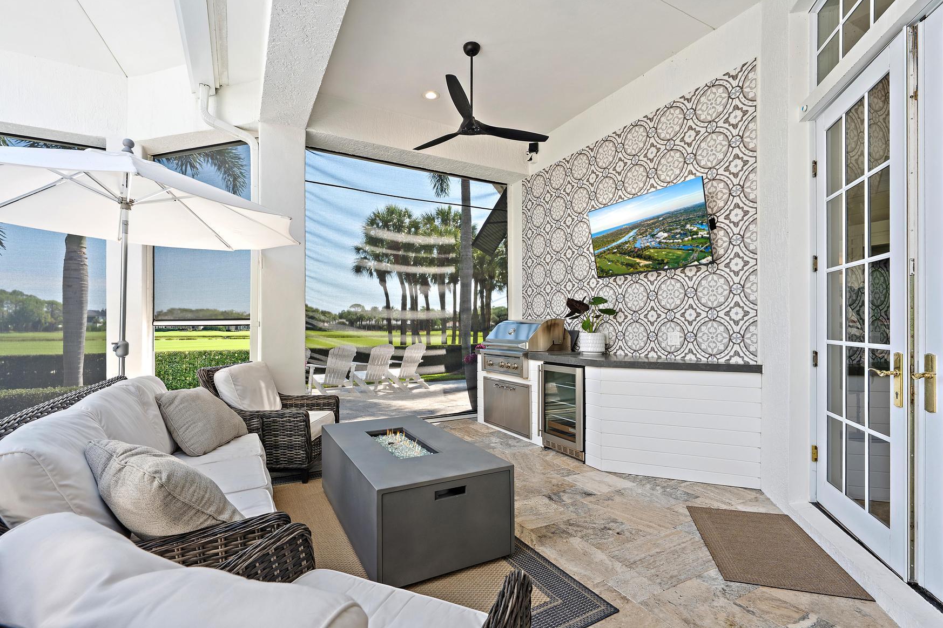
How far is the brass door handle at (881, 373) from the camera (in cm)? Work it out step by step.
Opposite edges: (898, 352), (898, 407)
True size ≈ 26.1 cm
Size in pixels = 407 - 352 = 55 px
Focal length ≈ 420 px
Depth = focal length * true size / size in pixels = 420 * 26.1 / 55 = 199.3 cm
